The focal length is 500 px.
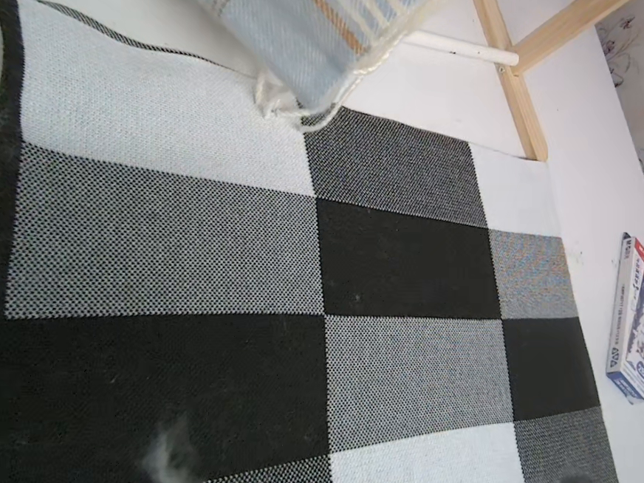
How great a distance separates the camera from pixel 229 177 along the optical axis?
0.985ft

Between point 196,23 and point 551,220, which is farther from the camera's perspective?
point 551,220

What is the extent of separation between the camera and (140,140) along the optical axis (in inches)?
10.98

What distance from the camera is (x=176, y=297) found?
10.48 inches

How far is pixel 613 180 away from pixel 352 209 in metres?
0.44

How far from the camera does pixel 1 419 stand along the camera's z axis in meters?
0.22

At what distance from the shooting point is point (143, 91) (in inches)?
11.30

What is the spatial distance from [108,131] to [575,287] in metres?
0.43

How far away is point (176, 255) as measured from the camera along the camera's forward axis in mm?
272

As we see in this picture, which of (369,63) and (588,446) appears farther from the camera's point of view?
(588,446)

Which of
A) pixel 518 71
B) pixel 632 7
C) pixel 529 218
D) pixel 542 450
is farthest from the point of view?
pixel 632 7

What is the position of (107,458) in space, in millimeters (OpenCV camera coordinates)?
(-90, 86, 232)

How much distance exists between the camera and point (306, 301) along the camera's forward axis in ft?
0.99

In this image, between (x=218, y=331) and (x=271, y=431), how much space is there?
5.6 cm

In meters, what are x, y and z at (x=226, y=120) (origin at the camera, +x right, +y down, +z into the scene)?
(-0.056, -0.069, 0.310)

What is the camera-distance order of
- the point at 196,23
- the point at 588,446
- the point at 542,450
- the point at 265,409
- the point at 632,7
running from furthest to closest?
the point at 632,7 > the point at 588,446 > the point at 542,450 > the point at 196,23 > the point at 265,409

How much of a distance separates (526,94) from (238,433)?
17.30 inches

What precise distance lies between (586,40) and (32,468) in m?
0.77

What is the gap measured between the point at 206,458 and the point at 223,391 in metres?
0.03

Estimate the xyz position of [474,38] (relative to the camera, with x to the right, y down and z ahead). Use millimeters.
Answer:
(165, -206, 508)

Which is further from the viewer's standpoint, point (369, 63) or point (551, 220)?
point (551, 220)

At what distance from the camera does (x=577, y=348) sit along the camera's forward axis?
1.436 ft

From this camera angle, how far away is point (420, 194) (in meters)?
0.39
